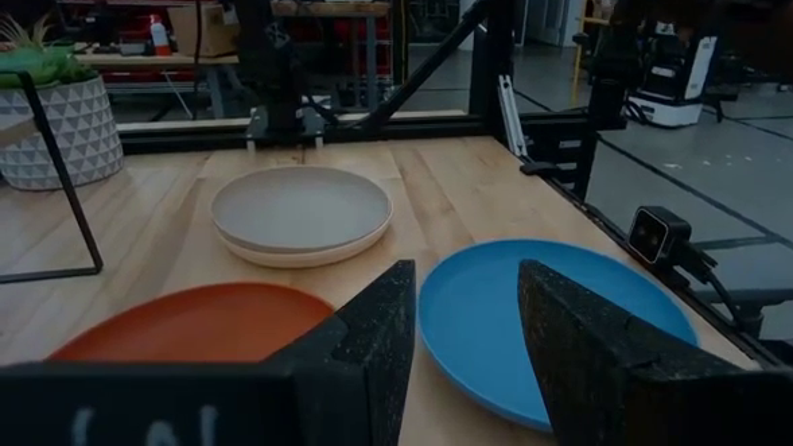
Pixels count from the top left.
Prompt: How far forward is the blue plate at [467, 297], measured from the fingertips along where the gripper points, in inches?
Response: 8.7 in.

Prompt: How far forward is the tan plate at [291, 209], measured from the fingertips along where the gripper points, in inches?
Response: 15.3 in.

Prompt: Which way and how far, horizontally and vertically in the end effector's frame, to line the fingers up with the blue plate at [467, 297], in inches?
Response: Right by 0.7 in / down by 5.5 in.

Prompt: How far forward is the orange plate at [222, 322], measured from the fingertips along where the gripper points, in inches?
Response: 7.2 in.

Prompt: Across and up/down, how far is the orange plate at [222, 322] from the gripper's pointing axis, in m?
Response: Left by 0.171 m / down by 0.138 m.

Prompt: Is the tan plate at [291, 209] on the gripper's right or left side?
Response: Left.

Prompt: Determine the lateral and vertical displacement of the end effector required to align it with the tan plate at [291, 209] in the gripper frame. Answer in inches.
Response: Left by 7.1 in / down by 4.8 in.

